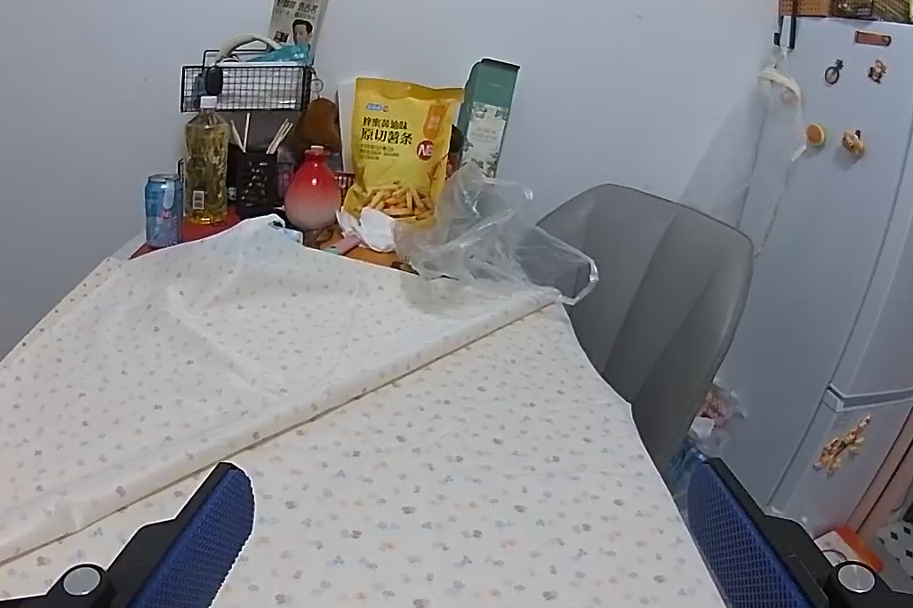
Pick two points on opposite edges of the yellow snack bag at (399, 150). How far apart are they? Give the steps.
Real size ≈ 17.6 cm
Opposite edges: (351, 145), (446, 156)
Apparent size = √((446 − 351)² + (156 − 145)²) = 96 px
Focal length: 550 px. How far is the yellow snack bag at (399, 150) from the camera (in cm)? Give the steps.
Distance = focal length × real size ÷ apparent size = 550 × 17.6 ÷ 96 = 100.8 cm
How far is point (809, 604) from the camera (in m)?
0.06
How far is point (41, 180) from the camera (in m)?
1.02
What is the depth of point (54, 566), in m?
0.26
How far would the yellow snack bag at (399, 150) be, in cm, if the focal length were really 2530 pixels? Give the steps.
Distance = focal length × real size ÷ apparent size = 2530 × 17.6 ÷ 96 = 463.8 cm
